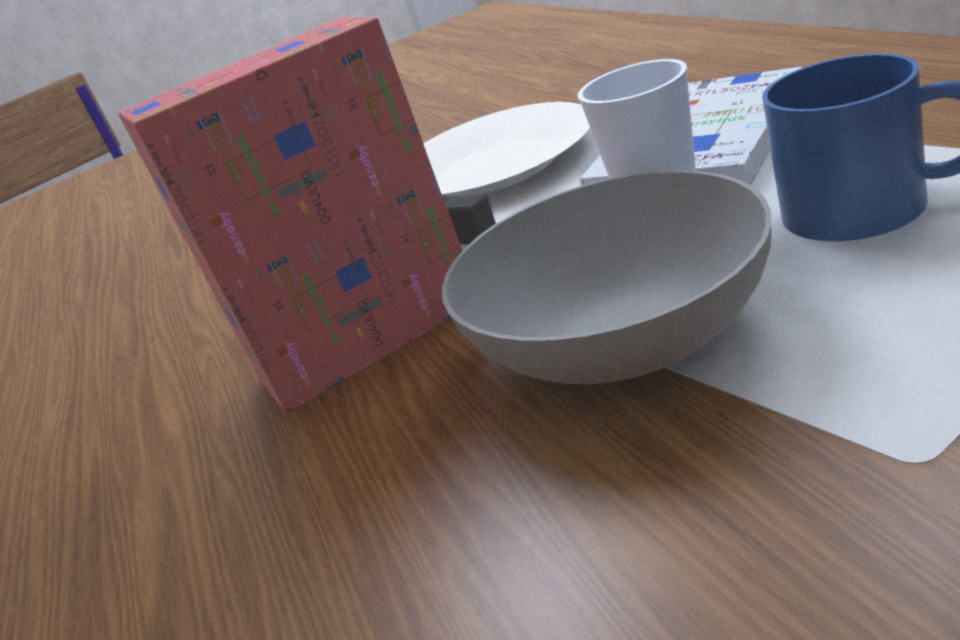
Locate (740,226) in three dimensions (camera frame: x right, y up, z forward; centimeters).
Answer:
(15.3, 5.5, 50.8)

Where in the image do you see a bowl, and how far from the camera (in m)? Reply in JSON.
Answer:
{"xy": [612, 275], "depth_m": 0.566}

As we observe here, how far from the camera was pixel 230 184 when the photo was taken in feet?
1.66

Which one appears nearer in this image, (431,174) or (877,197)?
(877,197)

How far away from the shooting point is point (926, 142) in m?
0.61

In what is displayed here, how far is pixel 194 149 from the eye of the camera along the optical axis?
491 millimetres

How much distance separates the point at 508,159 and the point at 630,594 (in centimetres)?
55.6

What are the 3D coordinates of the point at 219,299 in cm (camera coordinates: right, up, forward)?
(-17.1, 1.3, 56.8)

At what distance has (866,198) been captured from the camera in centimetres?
51.4

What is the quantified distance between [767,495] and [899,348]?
118 mm

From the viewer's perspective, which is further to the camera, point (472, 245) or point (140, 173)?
point (140, 173)

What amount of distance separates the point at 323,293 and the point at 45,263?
670 mm

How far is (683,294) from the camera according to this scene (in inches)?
20.80

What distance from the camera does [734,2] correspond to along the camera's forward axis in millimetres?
2759

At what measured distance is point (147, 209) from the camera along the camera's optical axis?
1130 millimetres

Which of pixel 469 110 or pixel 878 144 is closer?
pixel 878 144

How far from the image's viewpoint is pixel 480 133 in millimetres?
909

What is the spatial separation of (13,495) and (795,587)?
0.51 metres

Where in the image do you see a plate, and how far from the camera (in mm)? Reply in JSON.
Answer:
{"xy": [503, 147], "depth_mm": 877}
